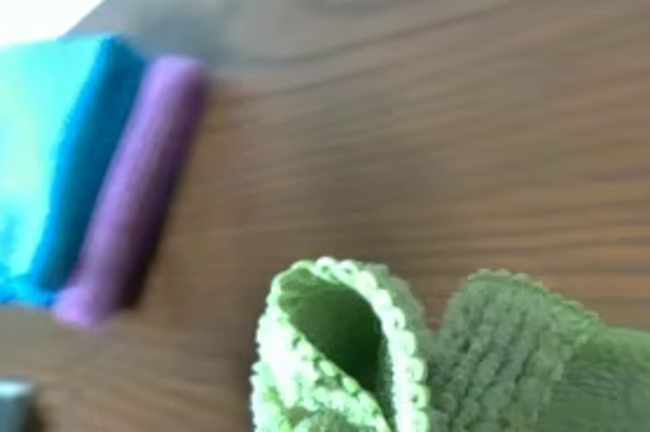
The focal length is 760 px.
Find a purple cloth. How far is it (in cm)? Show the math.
Location: (125, 227)
Edges: (86, 325), (189, 62)
Size in the image = √((189 − 86)² + (325 − 62)²) = 282 px
True size ≈ 14.1 cm
Distance = focal length × true size / size in the image = 760 × 14.1 / 282 = 38.0 cm
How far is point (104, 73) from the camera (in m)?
0.378
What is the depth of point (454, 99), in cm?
24.2
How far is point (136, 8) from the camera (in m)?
0.506
